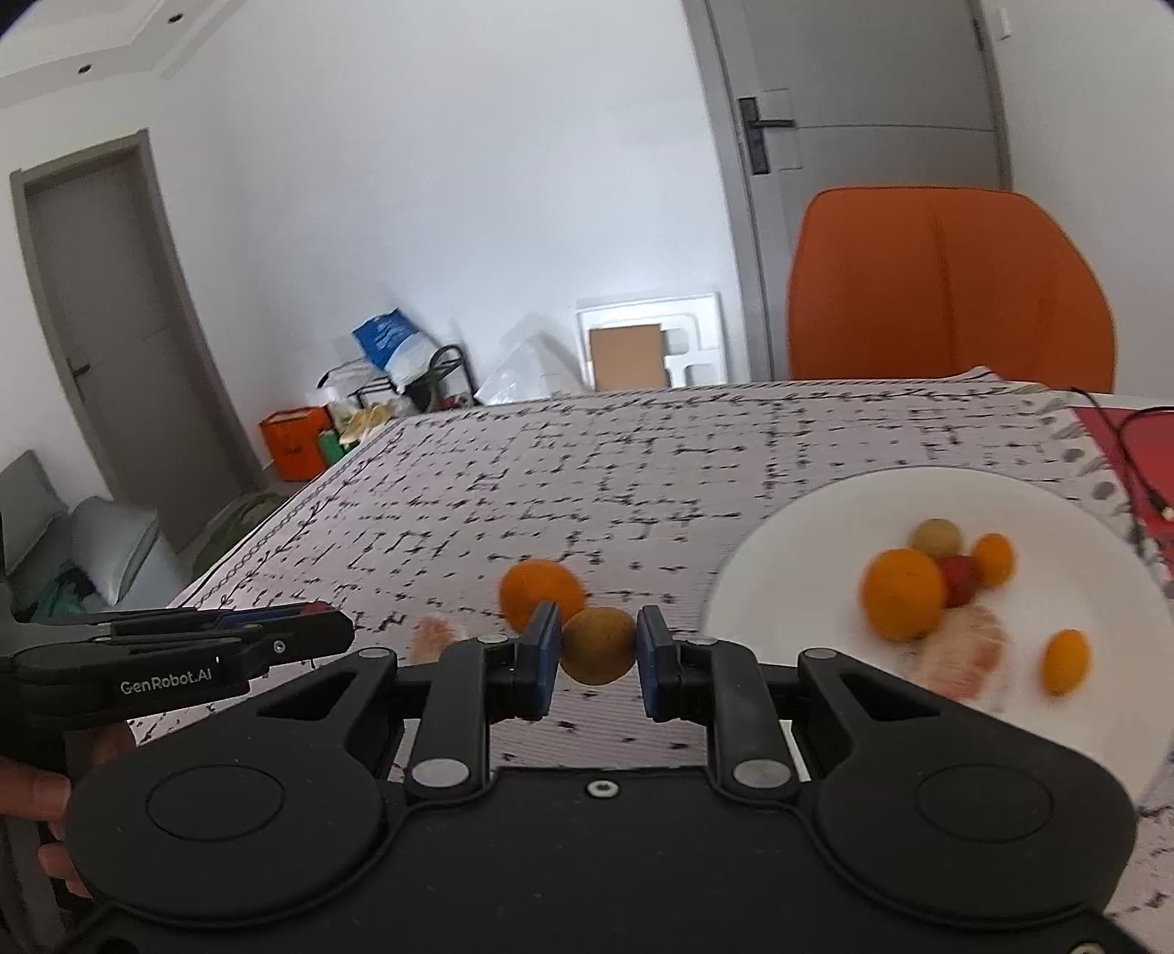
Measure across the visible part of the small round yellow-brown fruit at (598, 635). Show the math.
Physical size ≈ 1.9 cm
Edge pixels: (597, 686), (599, 607)
Apparent size = √((599 - 597)² + (686 - 607)²) = 79 px
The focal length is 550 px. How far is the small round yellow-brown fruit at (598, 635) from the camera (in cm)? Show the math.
Depth = focal length · physical size / apparent size = 550 · 1.9 / 79 = 13.2 cm
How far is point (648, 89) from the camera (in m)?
1.30
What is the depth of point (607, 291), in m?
1.70
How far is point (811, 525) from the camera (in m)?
0.25
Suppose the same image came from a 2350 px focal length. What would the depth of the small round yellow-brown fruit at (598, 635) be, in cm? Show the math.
Depth = focal length · physical size / apparent size = 2350 · 1.9 / 79 = 56.5 cm
